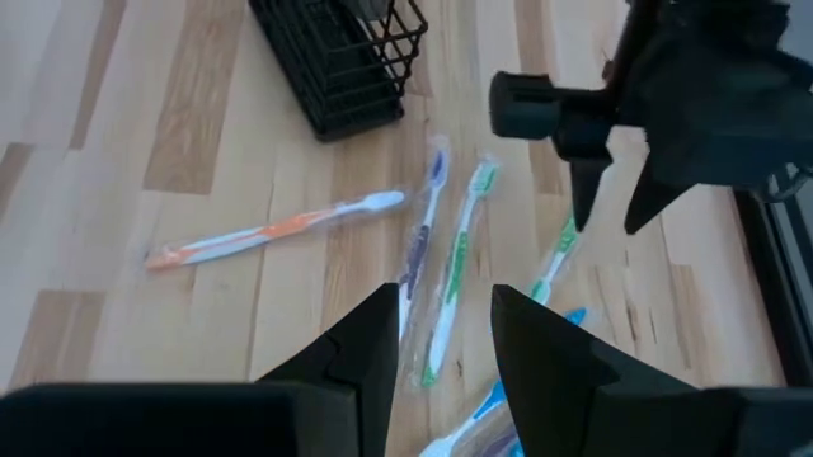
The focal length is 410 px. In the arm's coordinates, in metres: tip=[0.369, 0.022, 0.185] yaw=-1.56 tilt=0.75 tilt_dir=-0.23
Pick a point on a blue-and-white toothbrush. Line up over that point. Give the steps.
Blue-and-white toothbrush: at (492, 401)
Going straight down, the gripper lands at: (361, 354)
Gap right in the image ≈ 0.092 m
Gap up in the image ≈ -0.031 m
Image right, in the arm's axes = (cos(yaw), sin(yaw)) = (cos(-1.56), sin(-1.56)) = (0.011, -1.000)
Image up, in the arm's axes = (-sin(yaw), cos(yaw)) = (1.000, 0.011)
Move = gap right · image right + gap up · image up = 0.092 · (0.011, -1.000) + (-0.031) · (1.000, 0.011) = (-0.030, -0.092) m
New position = tip + move = (0.369, 0.022) + (-0.030, -0.092) = (0.339, -0.070) m
Distance to move = √((-0.030)² + (-0.092)²) = 0.097 m
Lined up to begin with (within 0.02 m)? 0.097 ≥ 0.02, so no
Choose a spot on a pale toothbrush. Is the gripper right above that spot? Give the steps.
Pale toothbrush: at (480, 184)
Going straight down, the gripper lands at: (361, 354)
Gap right in the image ≈ 0.092 m
Gap up in the image ≈ 0.137 m
Image right, in the arm's axes = (cos(yaw), sin(yaw)) = (cos(-1.56), sin(-1.56)) = (0.011, -1.000)
Image up, in the arm's axes = (-sin(yaw), cos(yaw)) = (1.000, 0.011)
Move = gap right · image right + gap up · image up = 0.092 · (0.011, -1.000) + 0.137 · (1.000, 0.011) = (0.138, -0.090) m
New position = tip + move = (0.369, 0.022) + (0.138, -0.090) = (0.507, -0.068) m
Distance to move = √(0.138² + (-0.090)²) = 0.165 m
Lined up (within 0.02 m)? 0.165 ≥ 0.02, so no
